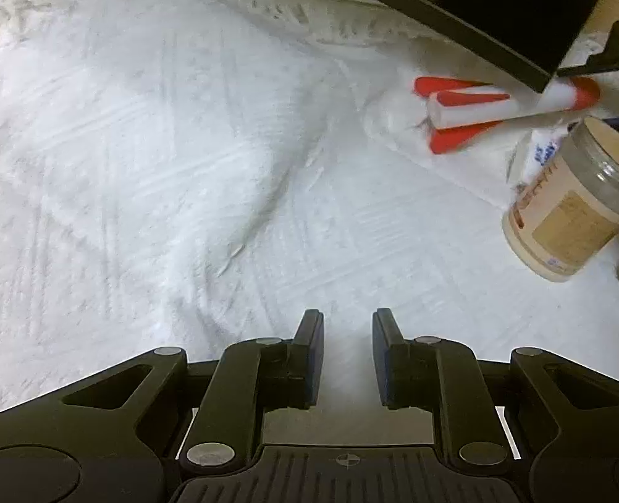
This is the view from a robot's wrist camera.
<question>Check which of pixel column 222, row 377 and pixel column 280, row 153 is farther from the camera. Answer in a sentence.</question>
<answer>When pixel column 222, row 377 and pixel column 280, row 153 are compared by camera distance, the farther is pixel column 280, row 153.</answer>
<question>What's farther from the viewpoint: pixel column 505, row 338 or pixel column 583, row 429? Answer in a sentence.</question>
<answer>Of pixel column 505, row 338 and pixel column 583, row 429, the one farther from the camera is pixel column 505, row 338.</answer>
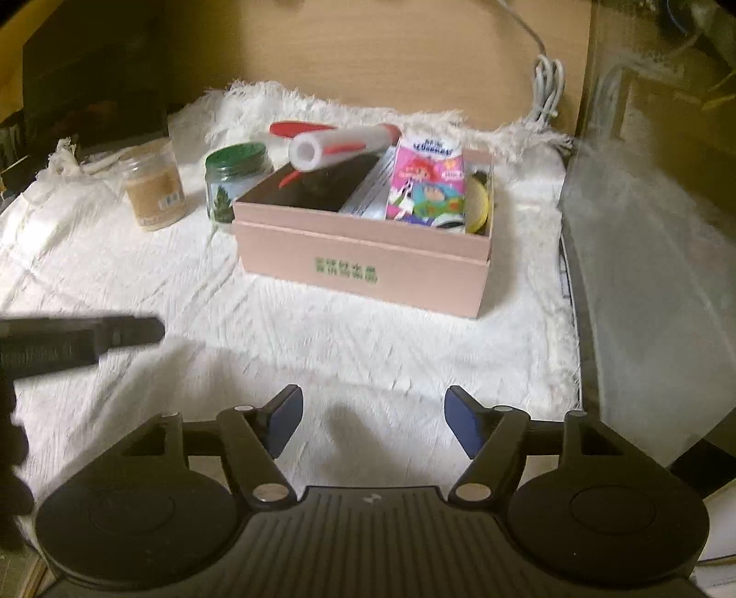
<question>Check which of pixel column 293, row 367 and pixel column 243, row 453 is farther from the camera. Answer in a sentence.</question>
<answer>When pixel column 293, row 367 and pixel column 243, row 453 are compared by camera distance, the farther is pixel column 293, row 367.</answer>
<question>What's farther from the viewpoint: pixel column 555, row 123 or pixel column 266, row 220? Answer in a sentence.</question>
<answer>Of pixel column 555, row 123 and pixel column 266, row 220, the one farther from the camera is pixel column 555, row 123.</answer>
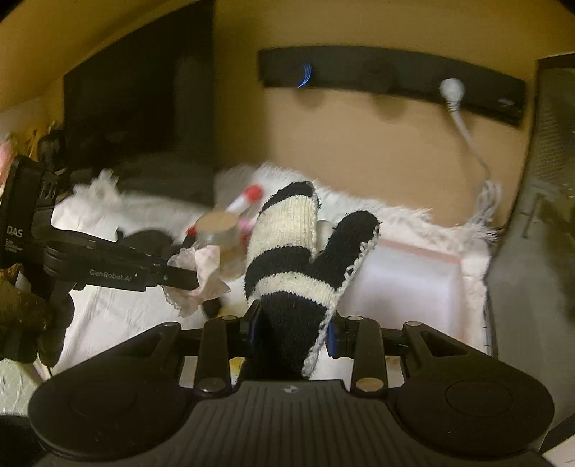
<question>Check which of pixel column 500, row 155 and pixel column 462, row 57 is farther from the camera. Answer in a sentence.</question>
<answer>When pixel column 500, row 155 and pixel column 462, row 57 are compared by camera distance, the farther is pixel column 500, row 155.</answer>
